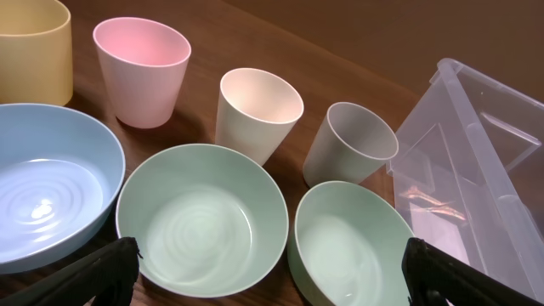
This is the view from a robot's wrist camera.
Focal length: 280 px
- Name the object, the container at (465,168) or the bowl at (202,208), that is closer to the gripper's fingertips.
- The bowl.
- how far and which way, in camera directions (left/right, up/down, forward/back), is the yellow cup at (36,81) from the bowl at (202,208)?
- Left 130 mm, then up 107 mm, then back 21 mm.
